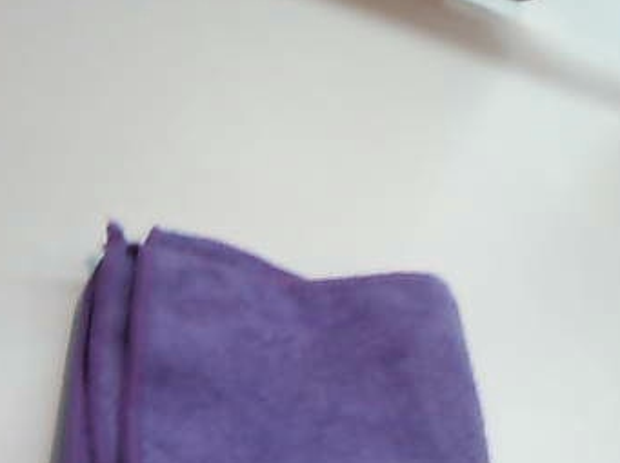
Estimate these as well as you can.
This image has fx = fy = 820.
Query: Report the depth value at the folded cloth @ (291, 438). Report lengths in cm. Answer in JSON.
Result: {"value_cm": 26.5}
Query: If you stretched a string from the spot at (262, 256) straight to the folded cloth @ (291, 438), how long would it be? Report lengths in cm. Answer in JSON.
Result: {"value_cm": 11.2}
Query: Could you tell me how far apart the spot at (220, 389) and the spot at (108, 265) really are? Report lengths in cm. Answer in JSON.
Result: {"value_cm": 6.0}
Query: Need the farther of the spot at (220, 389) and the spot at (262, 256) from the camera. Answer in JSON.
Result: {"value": "spot at (262, 256)"}
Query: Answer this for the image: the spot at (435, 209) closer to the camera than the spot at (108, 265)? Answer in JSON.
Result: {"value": false}
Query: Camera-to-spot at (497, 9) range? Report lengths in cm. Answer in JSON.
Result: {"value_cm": 77.5}
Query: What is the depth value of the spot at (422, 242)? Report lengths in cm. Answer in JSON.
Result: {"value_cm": 42.6}
